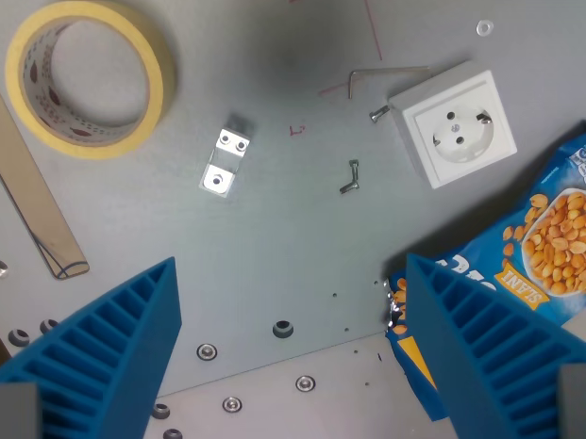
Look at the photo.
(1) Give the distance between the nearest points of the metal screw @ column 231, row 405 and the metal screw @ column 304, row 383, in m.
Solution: 0.051 meters
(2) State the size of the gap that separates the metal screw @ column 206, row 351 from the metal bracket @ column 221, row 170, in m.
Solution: 0.144 meters
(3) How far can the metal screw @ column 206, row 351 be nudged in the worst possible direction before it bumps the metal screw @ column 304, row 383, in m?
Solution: 0.073 meters
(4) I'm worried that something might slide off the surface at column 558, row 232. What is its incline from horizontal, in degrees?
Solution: 4°
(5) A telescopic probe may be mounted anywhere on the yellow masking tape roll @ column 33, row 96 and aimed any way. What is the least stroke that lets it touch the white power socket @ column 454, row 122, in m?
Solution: 0.148 meters
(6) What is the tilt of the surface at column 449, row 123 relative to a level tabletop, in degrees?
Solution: 6°
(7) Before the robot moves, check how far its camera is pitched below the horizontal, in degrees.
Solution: 70°
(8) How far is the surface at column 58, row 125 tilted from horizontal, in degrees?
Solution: 87°
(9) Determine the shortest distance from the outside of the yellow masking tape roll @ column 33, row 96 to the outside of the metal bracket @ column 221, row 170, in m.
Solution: 0.038 meters
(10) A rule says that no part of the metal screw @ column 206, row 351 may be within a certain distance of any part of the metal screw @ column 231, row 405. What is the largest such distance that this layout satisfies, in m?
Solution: 0.039 meters
